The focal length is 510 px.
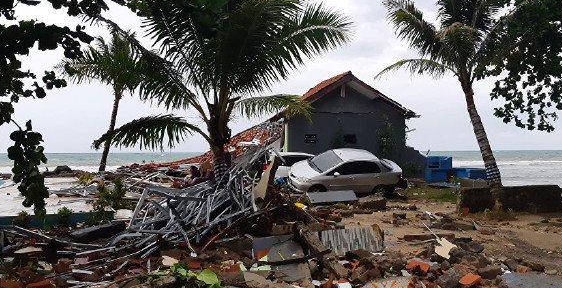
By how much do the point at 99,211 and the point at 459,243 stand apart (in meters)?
6.16

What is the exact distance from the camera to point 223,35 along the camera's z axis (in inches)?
376

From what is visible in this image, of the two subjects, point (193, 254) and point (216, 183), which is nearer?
point (193, 254)

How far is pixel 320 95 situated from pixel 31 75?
15053 millimetres

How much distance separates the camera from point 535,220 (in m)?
12.3

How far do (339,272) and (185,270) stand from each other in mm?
2039

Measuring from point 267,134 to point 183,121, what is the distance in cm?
1296

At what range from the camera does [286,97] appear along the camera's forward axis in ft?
35.9

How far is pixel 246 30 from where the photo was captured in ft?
31.1

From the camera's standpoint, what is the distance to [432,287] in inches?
216

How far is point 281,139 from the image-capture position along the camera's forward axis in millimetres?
21692

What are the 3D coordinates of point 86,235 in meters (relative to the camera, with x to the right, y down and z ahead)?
(-2.76, 1.30, 7.30)

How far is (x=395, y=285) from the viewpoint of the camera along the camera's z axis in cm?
546

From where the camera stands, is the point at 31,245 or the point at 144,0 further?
the point at 31,245

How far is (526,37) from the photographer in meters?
14.6

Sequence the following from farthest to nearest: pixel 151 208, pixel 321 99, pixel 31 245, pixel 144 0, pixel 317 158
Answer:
pixel 321 99 → pixel 317 158 → pixel 151 208 → pixel 31 245 → pixel 144 0

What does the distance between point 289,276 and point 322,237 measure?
1504 mm

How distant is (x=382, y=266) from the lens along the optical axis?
6.08 m

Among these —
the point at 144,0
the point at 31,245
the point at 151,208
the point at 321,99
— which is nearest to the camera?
the point at 144,0

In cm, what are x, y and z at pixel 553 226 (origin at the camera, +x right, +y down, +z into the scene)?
(614, 186, 1117)

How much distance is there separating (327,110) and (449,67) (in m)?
6.91

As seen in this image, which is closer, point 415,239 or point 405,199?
point 415,239

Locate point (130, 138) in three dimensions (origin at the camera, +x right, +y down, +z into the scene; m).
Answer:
(-2.79, -0.10, 9.52)
